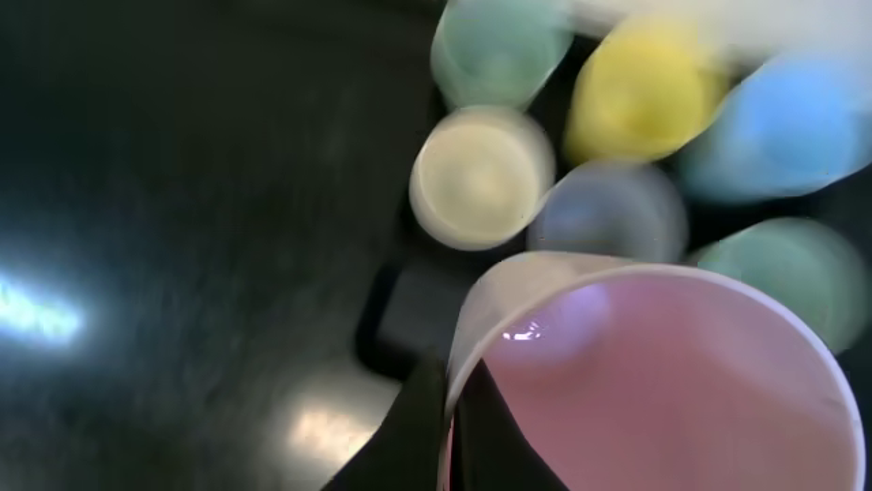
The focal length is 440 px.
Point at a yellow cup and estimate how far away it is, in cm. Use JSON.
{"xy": [649, 83], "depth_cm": 25.9}
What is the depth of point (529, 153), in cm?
24.8
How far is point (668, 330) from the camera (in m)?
0.122
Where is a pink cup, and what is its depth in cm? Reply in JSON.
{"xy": [673, 386], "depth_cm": 12.2}
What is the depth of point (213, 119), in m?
0.346
